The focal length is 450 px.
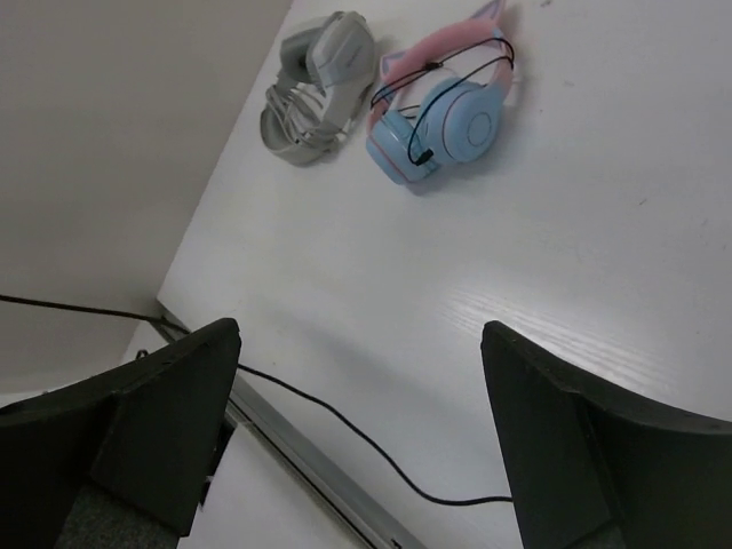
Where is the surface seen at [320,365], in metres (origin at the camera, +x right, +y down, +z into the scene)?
(-0.065, 0.111, 0.529)

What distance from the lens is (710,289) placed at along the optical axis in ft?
1.029

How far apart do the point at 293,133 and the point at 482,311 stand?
0.451 metres

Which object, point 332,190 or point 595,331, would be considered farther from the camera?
point 332,190

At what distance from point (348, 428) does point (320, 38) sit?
1.581 feet

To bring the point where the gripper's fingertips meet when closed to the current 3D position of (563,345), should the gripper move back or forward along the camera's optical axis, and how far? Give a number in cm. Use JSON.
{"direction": "forward", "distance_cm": 21.6}

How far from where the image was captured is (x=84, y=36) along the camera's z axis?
67.7cm

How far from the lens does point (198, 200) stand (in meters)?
0.863

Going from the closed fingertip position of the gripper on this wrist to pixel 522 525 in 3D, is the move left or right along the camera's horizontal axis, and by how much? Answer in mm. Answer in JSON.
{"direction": "right", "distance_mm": 41}

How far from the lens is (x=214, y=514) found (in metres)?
0.564

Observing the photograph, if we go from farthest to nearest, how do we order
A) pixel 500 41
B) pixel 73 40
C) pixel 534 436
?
pixel 73 40 → pixel 500 41 → pixel 534 436

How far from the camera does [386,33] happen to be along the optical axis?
2.128 feet

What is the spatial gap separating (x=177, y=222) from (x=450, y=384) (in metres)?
0.650

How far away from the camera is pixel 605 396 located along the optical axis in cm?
8.3

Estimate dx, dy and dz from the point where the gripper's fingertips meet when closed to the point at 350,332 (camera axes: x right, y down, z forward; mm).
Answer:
(-23, 51, 367)

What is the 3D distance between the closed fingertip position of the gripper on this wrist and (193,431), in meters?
0.059

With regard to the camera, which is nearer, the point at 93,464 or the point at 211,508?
the point at 93,464

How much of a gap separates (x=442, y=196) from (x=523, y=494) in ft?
1.347

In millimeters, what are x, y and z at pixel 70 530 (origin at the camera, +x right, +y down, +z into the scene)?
(-49, 42, 71)

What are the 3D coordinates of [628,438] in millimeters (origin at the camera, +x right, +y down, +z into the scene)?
(35, 23, 62)

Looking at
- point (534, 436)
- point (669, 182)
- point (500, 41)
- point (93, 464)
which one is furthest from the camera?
point (500, 41)

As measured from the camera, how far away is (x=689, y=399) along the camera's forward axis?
30.3cm

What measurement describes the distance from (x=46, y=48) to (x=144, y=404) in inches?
31.31

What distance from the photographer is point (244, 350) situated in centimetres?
63.4

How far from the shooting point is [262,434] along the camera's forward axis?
56.0 centimetres

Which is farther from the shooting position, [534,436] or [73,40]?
[73,40]

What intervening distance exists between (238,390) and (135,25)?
1.979ft
